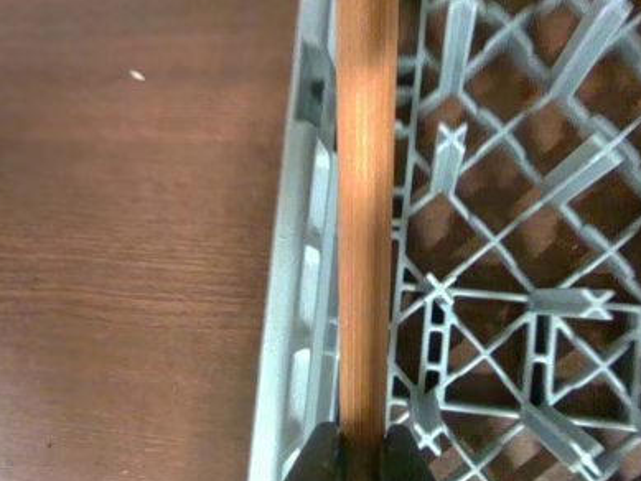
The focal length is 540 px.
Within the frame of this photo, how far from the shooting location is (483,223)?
0.274 meters

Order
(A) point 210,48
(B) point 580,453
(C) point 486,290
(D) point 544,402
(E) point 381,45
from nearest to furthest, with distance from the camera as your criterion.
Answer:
(E) point 381,45 < (B) point 580,453 < (D) point 544,402 < (C) point 486,290 < (A) point 210,48

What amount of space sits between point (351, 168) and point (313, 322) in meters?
0.152

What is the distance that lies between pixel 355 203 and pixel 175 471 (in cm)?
27.0

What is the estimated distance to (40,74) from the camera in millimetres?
336

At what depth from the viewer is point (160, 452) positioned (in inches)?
11.58

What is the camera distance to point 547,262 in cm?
26.6

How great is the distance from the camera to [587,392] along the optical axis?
24.6 cm

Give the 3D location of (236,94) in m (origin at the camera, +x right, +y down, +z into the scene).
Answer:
(-0.047, -0.083, 0.312)

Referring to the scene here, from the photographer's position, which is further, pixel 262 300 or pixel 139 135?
pixel 139 135

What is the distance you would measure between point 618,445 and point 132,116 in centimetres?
31.4

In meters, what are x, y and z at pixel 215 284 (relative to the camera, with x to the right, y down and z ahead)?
(-0.058, 0.024, 0.300)

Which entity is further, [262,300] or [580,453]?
[262,300]

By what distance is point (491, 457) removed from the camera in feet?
0.828

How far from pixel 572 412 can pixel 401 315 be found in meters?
0.094

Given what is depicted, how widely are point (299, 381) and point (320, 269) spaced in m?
0.045

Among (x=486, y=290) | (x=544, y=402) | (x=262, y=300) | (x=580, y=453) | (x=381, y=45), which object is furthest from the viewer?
(x=262, y=300)

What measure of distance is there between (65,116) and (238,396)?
19.6 centimetres

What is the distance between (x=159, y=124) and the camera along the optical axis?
31.8 cm

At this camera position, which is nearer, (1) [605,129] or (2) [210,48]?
(1) [605,129]

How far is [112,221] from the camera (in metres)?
0.316

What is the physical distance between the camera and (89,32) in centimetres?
33.3

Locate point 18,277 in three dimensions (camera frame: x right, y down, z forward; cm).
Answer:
(-17.7, 2.2, 32.3)
